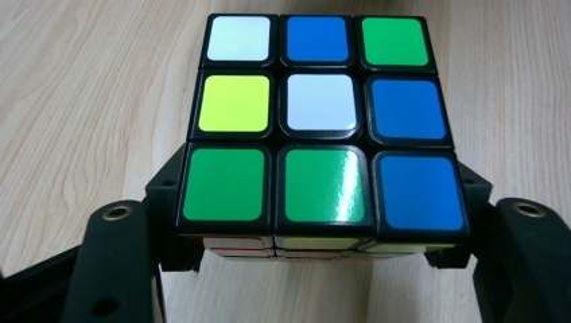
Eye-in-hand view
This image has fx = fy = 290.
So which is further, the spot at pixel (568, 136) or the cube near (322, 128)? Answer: the spot at pixel (568, 136)
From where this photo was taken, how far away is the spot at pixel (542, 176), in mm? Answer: 131 mm
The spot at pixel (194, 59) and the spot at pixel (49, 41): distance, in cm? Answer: 13 cm
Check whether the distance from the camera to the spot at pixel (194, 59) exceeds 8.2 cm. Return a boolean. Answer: true
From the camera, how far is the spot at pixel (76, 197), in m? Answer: 0.16 m
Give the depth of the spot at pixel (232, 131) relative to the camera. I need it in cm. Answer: 7 cm
